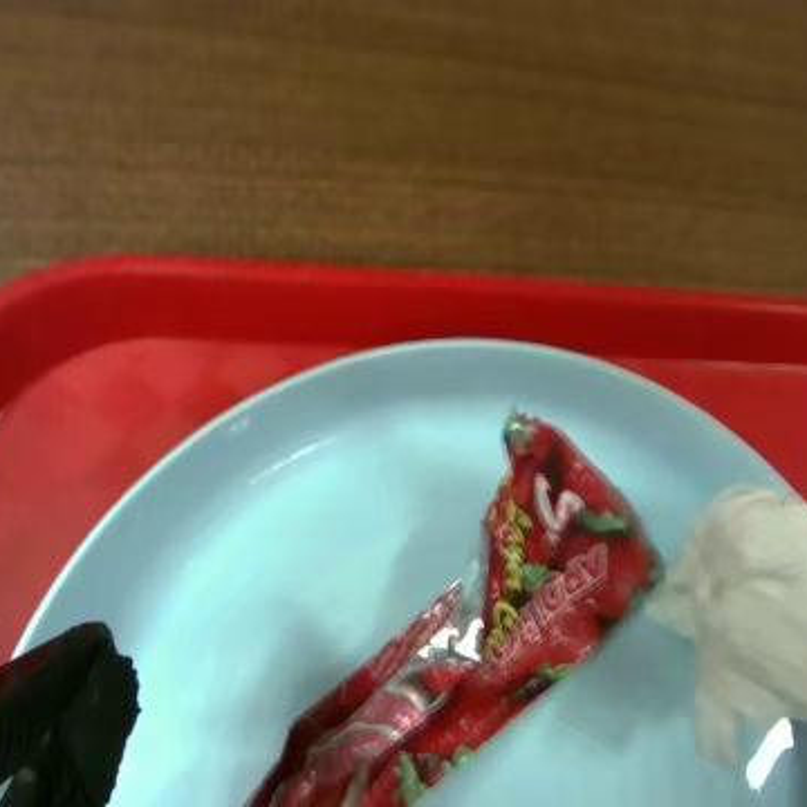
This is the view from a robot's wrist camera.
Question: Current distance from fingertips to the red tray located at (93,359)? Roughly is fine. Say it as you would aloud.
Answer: One hundred nineteen millimetres

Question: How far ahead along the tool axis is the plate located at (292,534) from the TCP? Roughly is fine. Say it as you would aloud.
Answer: Fifty-eight millimetres

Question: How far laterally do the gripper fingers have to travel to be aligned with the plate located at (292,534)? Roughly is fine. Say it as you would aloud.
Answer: Left forty millimetres

